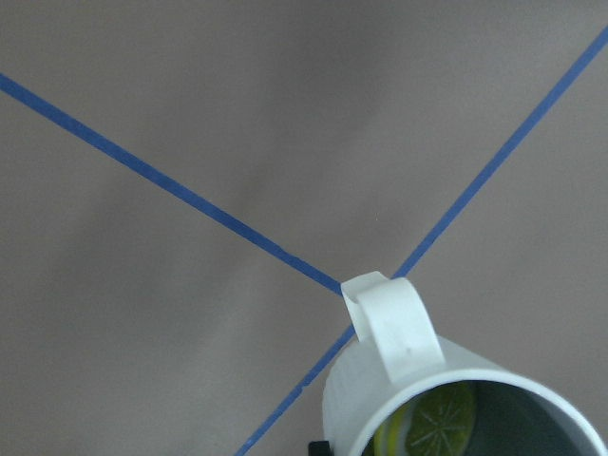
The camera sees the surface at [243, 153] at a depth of 12.7 inches.
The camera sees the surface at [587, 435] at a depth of 5.9 inches.
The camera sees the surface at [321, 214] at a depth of 13.8 inches.
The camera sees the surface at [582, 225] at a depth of 15.3 inches.
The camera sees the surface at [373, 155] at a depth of 13.3 inches.
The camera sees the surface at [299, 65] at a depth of 12.0 inches.
